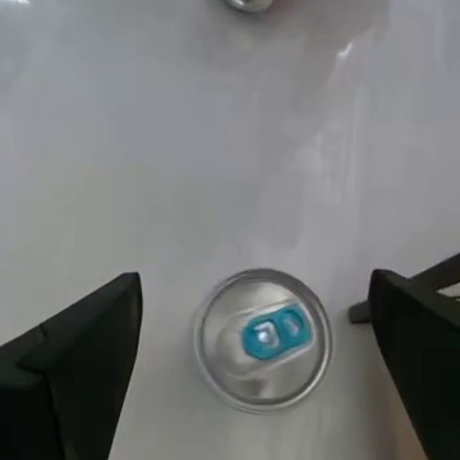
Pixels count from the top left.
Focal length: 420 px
The picture puts the silver can at (270, 359) at a depth of 156 mm.
The gripper is lined up with the silver can at (270, 359) once it moves 9 mm right and 44 mm down.
